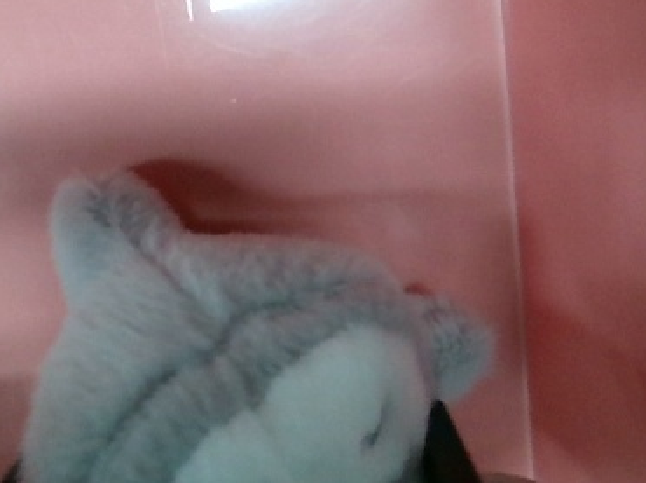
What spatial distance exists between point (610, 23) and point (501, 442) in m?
0.117

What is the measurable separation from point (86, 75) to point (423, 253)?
0.092m

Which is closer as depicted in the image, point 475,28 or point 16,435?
point 475,28

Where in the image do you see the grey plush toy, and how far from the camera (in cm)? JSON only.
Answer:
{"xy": [240, 440], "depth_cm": 11.2}

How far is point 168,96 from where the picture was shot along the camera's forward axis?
0.514 feet

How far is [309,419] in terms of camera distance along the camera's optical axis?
4.57 inches

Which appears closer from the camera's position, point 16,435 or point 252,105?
point 252,105

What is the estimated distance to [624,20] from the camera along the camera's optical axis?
10.7 cm

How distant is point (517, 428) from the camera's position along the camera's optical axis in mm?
186

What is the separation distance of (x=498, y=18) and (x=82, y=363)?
4.55 inches

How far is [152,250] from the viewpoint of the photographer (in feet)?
0.433

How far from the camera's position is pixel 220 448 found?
4.35 inches

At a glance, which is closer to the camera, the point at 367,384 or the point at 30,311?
the point at 367,384

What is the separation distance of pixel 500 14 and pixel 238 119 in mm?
66

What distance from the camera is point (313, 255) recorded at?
134 millimetres

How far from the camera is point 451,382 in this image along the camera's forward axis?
157 millimetres

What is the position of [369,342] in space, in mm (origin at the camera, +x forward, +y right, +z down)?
(124, 8, 18)

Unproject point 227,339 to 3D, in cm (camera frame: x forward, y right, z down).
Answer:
(12.1, -1.7, 1.7)
